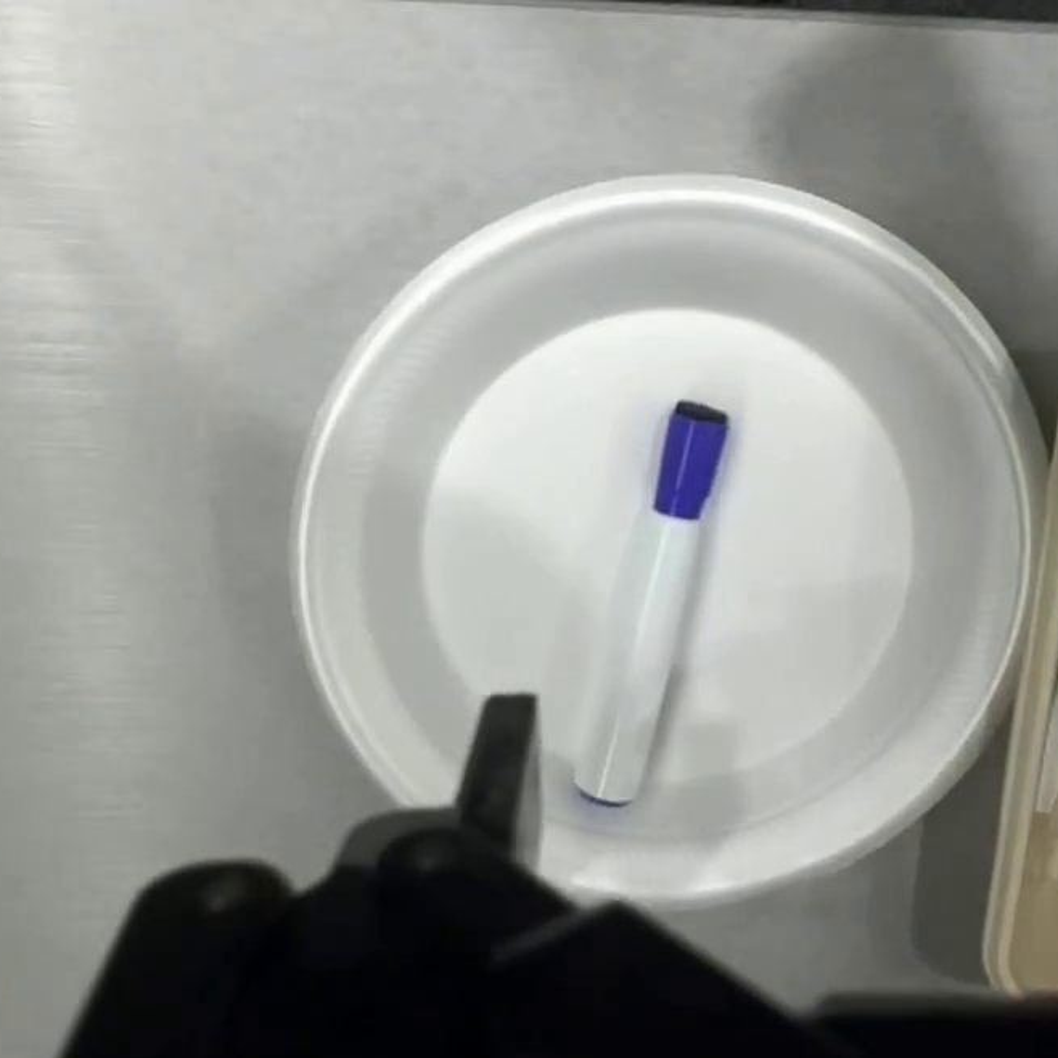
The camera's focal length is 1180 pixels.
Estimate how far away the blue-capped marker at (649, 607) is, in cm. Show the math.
True size ≈ 13.3 cm
Edge pixels: (605, 802), (696, 404)
Size in the image = √((696 − 605)² + (802 − 404)²) = 408 px
Distance from the camera = focal length × true size / size in the image = 1180 × 13.3 / 408 = 38.5 cm
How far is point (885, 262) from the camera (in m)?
0.321
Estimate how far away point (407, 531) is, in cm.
36.2
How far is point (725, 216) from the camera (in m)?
0.317
